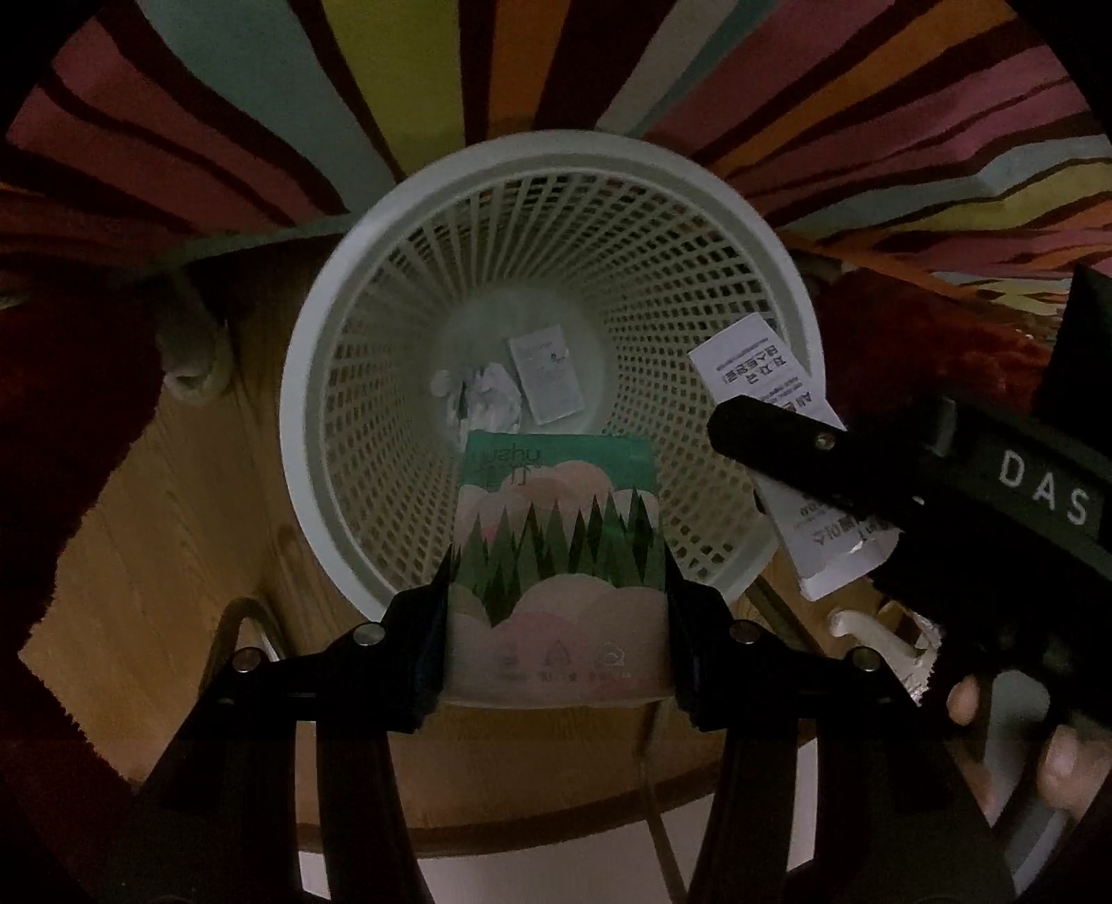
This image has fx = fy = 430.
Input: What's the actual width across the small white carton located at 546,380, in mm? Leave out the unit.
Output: 49
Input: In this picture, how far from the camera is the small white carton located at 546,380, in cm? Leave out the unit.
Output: 36.4
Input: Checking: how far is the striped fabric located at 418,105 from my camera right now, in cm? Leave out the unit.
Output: 9.8
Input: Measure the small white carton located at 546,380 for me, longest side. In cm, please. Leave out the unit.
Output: 7.9
